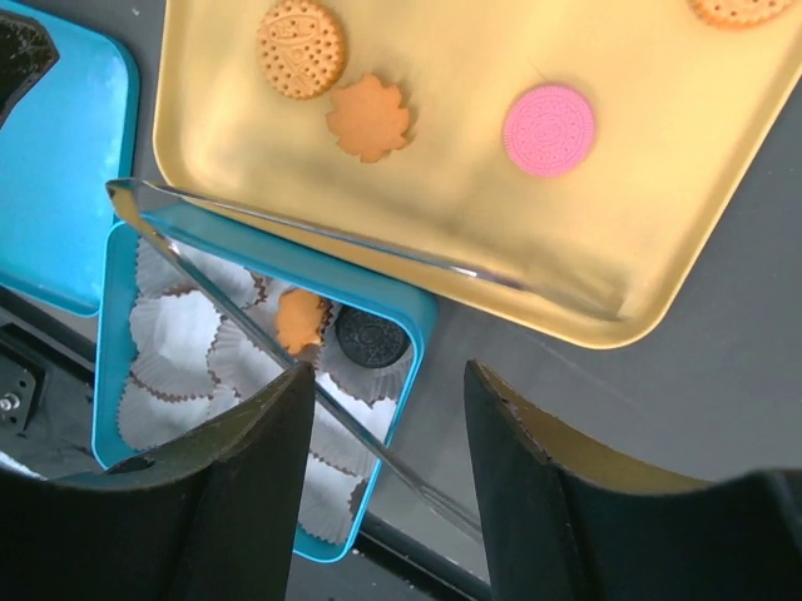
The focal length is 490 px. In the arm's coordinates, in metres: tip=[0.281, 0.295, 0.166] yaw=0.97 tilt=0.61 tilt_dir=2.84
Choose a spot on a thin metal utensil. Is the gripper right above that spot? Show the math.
Thin metal utensil: pixel (444, 506)
Going straight down, the gripper lands at: (441, 269)
Gap right in the image ≈ 0.007 m
Gap up in the image ≈ -0.177 m
Image right, in the arm's axes = (cos(yaw), sin(yaw)) = (cos(0.97), sin(0.97)) = (0.565, 0.825)
Image up, in the arm's axes = (-sin(yaw), cos(yaw)) = (-0.825, 0.565)
Move = gap right × image right + gap up × image up = 0.007 × (0.565, 0.825) + (-0.177) × (-0.825, 0.565) = (0.150, -0.094) m
Target = tip + move = (0.281, 0.295) + (0.150, -0.094) = (0.431, 0.201) m
Distance to move = √(0.150² + (-0.094)²) = 0.177 m
Lined up (within 0.02 m)? 0.177 ≥ 0.02, so no
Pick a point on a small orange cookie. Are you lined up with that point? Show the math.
Small orange cookie: pixel (369, 118)
Going straight down, the gripper lands at: (441, 269)
Gap right in the image ≈ -0.040 m
Gap up in the image ≈ 0.082 m
Image right, in the arm's axes = (cos(yaw), sin(yaw)) = (cos(0.97), sin(0.97)) = (0.565, 0.825)
Image up, in the arm's axes = (-sin(yaw), cos(yaw)) = (-0.825, 0.565)
Move = gap right × image right + gap up × image up = -0.040 × (0.565, 0.825) + 0.082 × (-0.825, 0.565) = (-0.090, 0.013) m
Target = tip + move = (0.281, 0.295) + (-0.090, 0.013) = (0.191, 0.308) m
Distance to move = √((-0.090)² + 0.013²) = 0.091 m
Lined up (within 0.02 m)? 0.091 ≥ 0.02, so no
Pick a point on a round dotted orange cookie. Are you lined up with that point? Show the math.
Round dotted orange cookie: pixel (298, 38)
Going straight down, the gripper lands at: (441, 269)
Gap right in the image ≈ -0.077 m
Gap up in the image ≈ 0.122 m
Image right, in the arm's axes = (cos(yaw), sin(yaw)) = (cos(0.97), sin(0.97)) = (0.565, 0.825)
Image up, in the arm's axes = (-sin(yaw), cos(yaw)) = (-0.825, 0.565)
Move = gap right × image right + gap up × image up = -0.077 × (0.565, 0.825) + 0.122 × (-0.825, 0.565) = (-0.144, 0.005) m
Target = tip + move = (0.281, 0.295) + (-0.144, 0.005) = (0.137, 0.300) m
Distance to move = √((-0.144)² + 0.005²) = 0.144 m
Lined up (within 0.02 m)? 0.144 ≥ 0.02, so no
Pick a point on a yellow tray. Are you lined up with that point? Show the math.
Yellow tray: pixel (686, 94)
Going straight down, the gripper lands at: (441, 269)
Gap right in the image ≈ 0.116 m
Gap up in the image ≈ 0.094 m
Image right, in the arm's axes = (cos(yaw), sin(yaw)) = (cos(0.97), sin(0.97)) = (0.565, 0.825)
Image up, in the arm's axes = (-sin(yaw), cos(yaw)) = (-0.825, 0.565)
Move = gap right × image right + gap up × image up = 0.116 × (0.565, 0.825) + 0.094 × (-0.825, 0.565) = (-0.012, 0.149) m
Target = tip + move = (0.281, 0.295) + (-0.012, 0.149) = (0.269, 0.444) m
Distance to move = √((-0.012)² + 0.149²) = 0.149 m
Lined up (within 0.02 m)? 0.149 ≥ 0.02, so no
